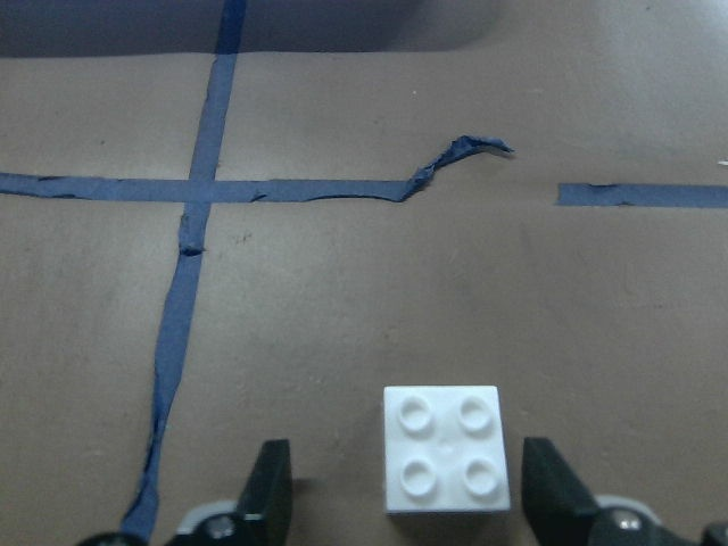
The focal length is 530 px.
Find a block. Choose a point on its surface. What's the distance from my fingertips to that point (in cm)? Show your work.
Where the fingertips would meet: at (405, 463), depth: about 16.0 cm
Block: at (444, 431), depth: about 14.1 cm
Ahead = object depth - fingertip depth = 14.1 - 16.0 = -1.9 cm
Right of the fingertips: about 0.9 cm
Down from the fingertips: about -1.5 cm
Straight-line distance = sqrt(ahead^2 + right^2 + down^2) = sqrt((-1.9)^2 + 0.9^2 + (-1.5)^2) = 2.6 cm
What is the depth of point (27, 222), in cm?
19.5
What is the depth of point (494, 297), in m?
0.181
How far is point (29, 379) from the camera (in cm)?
16.9
